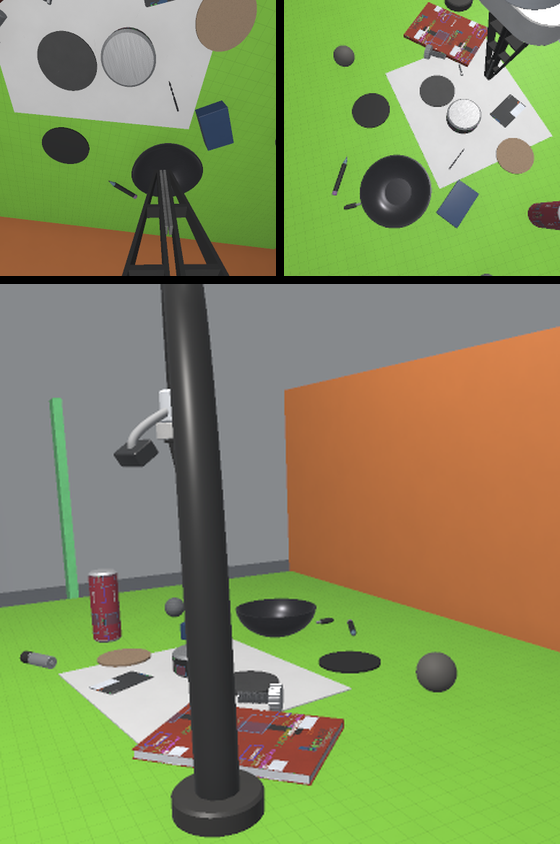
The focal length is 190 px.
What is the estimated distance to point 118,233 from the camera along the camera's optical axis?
628mm

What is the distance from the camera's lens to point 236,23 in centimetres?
27.7

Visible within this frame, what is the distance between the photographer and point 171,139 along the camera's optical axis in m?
0.414

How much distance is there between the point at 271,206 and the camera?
557mm

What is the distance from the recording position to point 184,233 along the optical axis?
64.5 cm

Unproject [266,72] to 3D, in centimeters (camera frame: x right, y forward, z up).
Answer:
(23.2, 32.4, 11.8)

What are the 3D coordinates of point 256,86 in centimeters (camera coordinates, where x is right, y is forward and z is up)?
(22.4, 33.9, 9.7)

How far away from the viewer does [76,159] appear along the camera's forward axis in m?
0.446

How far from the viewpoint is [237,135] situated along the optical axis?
1.328 ft

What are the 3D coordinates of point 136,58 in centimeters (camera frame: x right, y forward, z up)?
(-0.1, 28.1, 12.1)

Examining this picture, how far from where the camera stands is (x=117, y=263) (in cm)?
55.9

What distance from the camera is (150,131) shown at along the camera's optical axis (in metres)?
0.402
